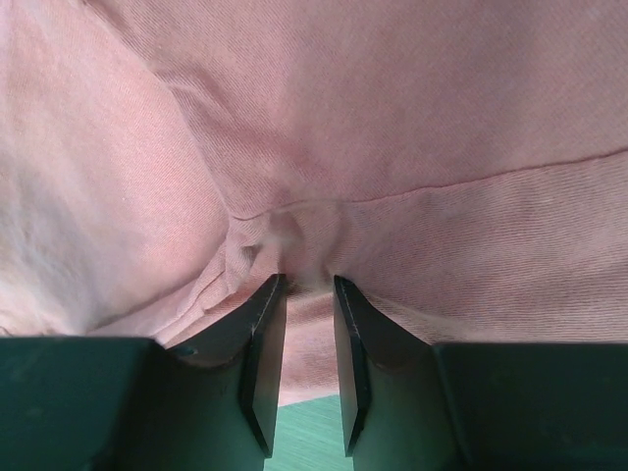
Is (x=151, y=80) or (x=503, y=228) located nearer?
(x=503, y=228)

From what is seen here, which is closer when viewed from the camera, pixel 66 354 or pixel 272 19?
pixel 66 354

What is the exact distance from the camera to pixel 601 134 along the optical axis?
8.7 centimetres

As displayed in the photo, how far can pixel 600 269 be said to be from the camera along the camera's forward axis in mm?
103

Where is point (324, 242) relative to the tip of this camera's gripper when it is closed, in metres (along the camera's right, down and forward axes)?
(0.006, -0.015, -0.015)

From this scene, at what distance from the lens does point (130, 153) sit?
15.2 cm

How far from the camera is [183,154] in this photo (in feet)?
0.466

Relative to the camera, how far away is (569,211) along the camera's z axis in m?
0.098

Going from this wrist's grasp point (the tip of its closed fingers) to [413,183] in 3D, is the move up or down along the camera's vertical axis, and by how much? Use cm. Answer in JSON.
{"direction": "up", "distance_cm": 3.3}

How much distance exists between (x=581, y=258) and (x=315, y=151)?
8.0 centimetres

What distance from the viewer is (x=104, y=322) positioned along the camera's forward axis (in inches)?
9.11

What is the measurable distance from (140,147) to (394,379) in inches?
5.44

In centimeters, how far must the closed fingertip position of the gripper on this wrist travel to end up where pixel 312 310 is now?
1.5

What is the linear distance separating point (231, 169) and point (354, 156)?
0.043m

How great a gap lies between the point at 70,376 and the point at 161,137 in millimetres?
125

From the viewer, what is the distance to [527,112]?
0.299 feet

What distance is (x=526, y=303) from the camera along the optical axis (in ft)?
0.379

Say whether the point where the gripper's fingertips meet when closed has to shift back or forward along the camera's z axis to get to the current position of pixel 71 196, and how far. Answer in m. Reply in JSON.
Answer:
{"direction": "forward", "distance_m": 0.034}

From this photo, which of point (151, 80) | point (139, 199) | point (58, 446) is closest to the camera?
point (58, 446)

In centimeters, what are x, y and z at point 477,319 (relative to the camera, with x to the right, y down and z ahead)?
(5.3, 2.7, 12.5)

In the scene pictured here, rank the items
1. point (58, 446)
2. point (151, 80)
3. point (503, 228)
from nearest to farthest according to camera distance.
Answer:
point (58, 446), point (503, 228), point (151, 80)

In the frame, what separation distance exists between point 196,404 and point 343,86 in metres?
0.086

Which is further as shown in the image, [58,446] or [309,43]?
[309,43]

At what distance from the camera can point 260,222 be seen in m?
0.138

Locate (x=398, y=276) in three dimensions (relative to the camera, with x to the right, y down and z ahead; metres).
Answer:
(0.028, 0.014, 0.129)

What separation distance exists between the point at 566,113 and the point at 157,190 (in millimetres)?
141

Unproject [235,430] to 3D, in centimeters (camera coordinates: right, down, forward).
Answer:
(-1.4, 3.4, 6.6)
